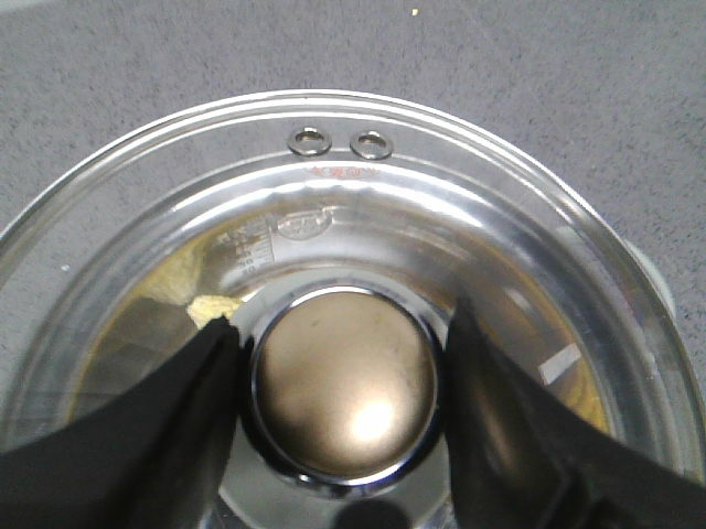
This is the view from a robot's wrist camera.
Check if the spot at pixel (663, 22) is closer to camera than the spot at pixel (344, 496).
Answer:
no
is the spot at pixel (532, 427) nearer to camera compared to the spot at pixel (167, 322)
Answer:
yes
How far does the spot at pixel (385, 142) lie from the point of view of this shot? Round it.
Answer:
19 cm.
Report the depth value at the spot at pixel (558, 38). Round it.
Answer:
It's roughly 50 cm from the lens.
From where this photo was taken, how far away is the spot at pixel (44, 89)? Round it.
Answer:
Somewhere near 43 cm.
